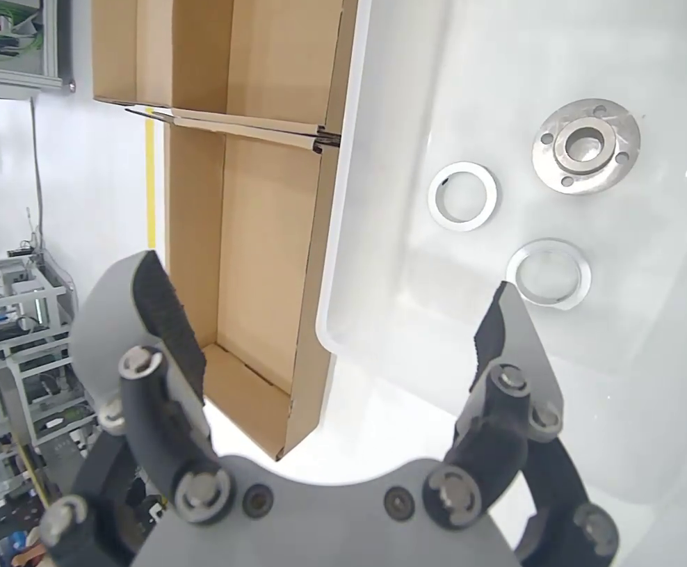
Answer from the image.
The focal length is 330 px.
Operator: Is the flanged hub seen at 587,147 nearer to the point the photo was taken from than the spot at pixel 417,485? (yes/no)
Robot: No
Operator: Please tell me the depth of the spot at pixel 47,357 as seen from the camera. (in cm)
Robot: Estimated at 318.5 centimetres.
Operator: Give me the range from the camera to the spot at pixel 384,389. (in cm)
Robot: 33.4 centimetres.
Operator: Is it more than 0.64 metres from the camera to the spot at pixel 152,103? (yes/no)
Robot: No
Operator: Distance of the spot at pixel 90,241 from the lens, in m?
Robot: 2.643 metres or so.
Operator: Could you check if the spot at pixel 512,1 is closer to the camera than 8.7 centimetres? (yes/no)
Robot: No
